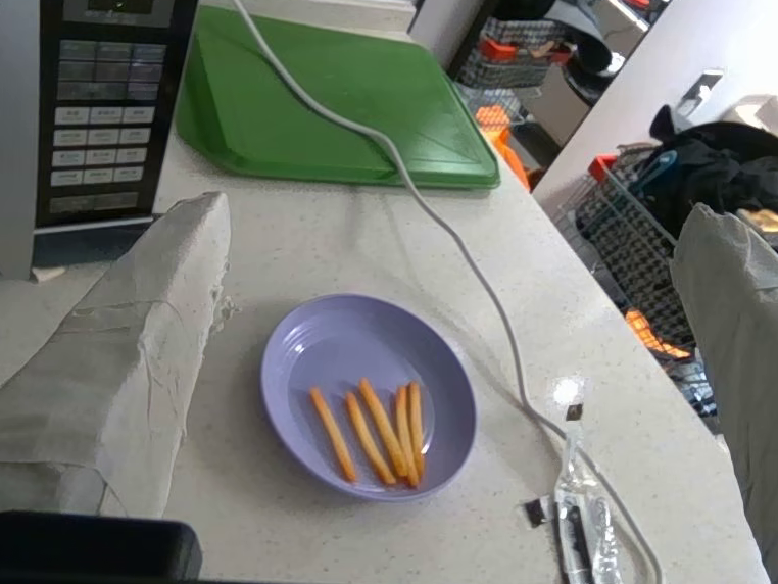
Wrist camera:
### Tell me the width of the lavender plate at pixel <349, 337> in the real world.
7.6in

